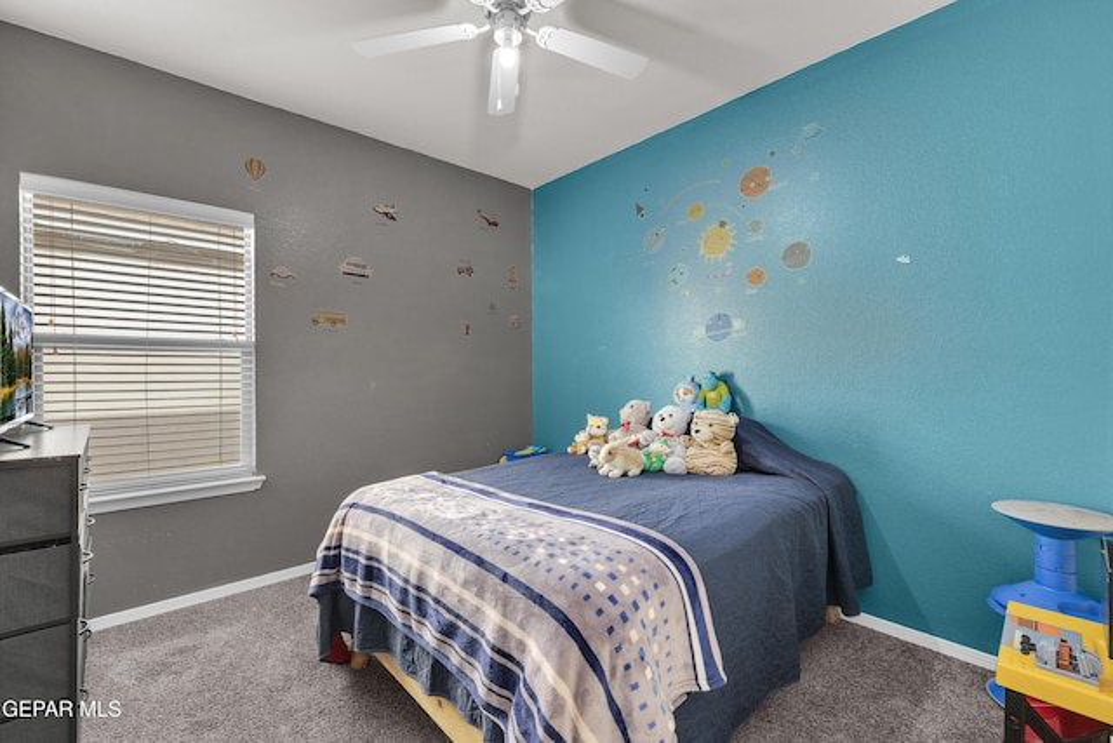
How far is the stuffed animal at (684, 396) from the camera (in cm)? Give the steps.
Edge pixels: (689, 376), (689, 411)
True size ≈ 19.6 cm
Size in pixels = 411 − 376 = 35 px
Focal length ≈ 500 px
Depth = focal length × true size / size in pixels = 500 × 19.6 / 35 = 280.0 cm
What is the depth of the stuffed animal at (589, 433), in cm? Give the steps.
Edge pixels: (603, 416), (580, 455)
True size ≈ 26.8 cm
Size in pixels = √((603 − 580)² + (455 − 416)²) = 45 px
Depth = focal length × true size / size in pixels = 500 × 26.8 / 45 = 297.8 cm
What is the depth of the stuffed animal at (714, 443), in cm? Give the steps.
Edge pixels: (710, 409), (710, 476)
True size ≈ 33.5 cm
Size in pixels = 476 − 409 = 67 px
Depth = focal length × true size / size in pixels = 500 × 33.5 / 67 = 250.0 cm
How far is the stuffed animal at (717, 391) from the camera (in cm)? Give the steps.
Edge pixels: (715, 372), (715, 410)
True size ≈ 21.0 cm
Size in pixels = 410 − 372 = 38 px
Depth = focal length × true size / size in pixels = 500 × 21.0 / 38 = 276.3 cm
